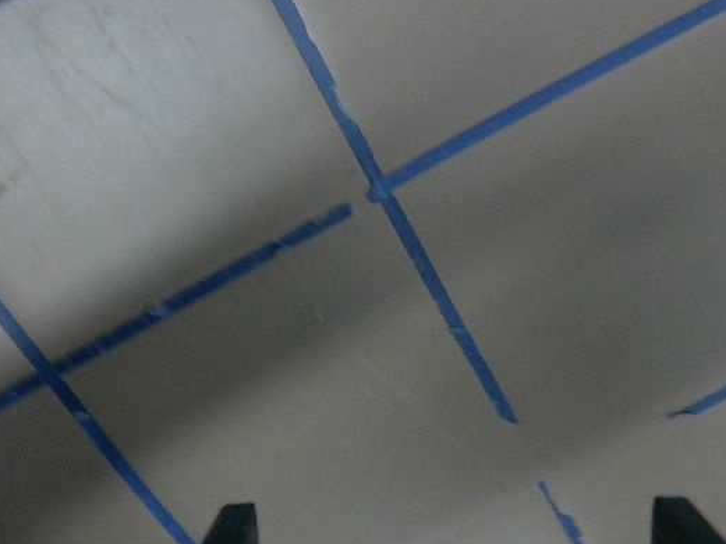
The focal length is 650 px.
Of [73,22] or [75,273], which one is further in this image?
[75,273]

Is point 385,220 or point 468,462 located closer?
point 385,220

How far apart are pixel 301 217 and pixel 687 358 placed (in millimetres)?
280

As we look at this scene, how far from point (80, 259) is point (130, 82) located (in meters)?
0.113

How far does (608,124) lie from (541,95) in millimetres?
47

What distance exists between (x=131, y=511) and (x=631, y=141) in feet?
1.361

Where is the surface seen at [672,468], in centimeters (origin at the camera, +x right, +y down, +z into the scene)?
(22.4, 14.3, 45.5)

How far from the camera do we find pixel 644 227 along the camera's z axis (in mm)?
411

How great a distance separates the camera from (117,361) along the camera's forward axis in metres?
0.426

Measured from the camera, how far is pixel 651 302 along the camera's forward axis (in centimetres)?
42.4

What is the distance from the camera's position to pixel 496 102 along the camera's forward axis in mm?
390

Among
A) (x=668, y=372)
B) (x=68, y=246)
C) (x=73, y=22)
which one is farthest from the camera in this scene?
(x=668, y=372)

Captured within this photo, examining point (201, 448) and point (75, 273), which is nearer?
point (75, 273)

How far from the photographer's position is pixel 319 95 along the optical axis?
0.387 meters

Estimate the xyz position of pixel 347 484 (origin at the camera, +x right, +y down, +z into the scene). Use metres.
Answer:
(-0.011, 0.150, 0.452)

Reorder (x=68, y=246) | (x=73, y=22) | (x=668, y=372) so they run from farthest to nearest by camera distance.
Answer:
(x=668, y=372) → (x=68, y=246) → (x=73, y=22)

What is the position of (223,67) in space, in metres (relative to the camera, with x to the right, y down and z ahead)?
(-0.080, -0.118, 0.381)

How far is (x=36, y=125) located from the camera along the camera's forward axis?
0.386m

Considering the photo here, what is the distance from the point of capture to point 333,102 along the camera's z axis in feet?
1.273

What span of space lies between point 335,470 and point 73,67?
0.989 feet

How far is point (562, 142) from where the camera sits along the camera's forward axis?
15.62 inches

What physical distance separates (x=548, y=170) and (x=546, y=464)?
20.8 cm

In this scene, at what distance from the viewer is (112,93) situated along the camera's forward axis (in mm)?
382
